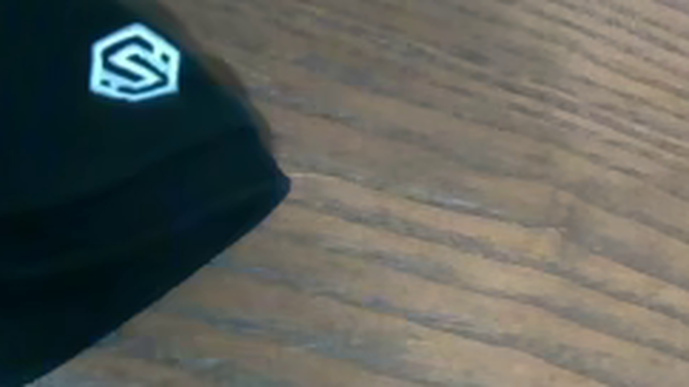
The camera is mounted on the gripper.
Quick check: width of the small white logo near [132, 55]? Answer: 1.7 centimetres
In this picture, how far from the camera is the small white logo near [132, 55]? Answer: 19.0 centimetres
